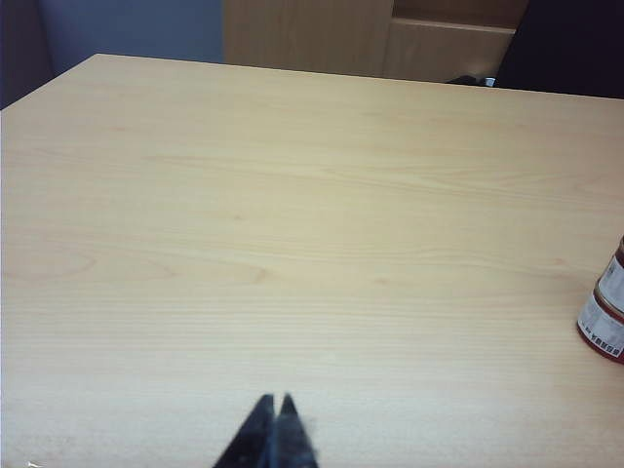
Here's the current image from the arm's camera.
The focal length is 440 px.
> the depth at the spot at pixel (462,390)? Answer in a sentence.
Relative to the camera, the spot at pixel (462,390) sits at a depth of 0.271 meters.
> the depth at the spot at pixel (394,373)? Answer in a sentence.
Relative to the camera, the spot at pixel (394,373) sits at a depth of 0.276 meters.
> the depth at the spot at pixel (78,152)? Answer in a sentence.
Relative to the camera, the spot at pixel (78,152) sits at a depth of 0.487 meters.
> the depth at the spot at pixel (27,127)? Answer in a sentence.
Relative to the camera, the spot at pixel (27,127) sits at a depth of 0.530 meters.
